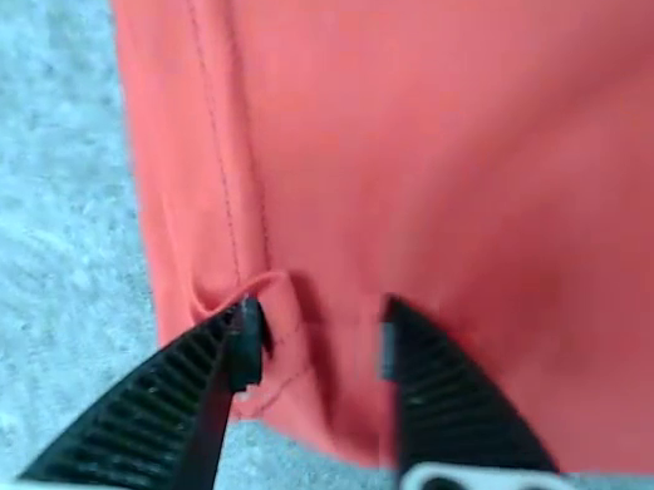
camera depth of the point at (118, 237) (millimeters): 131
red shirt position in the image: (436, 157)
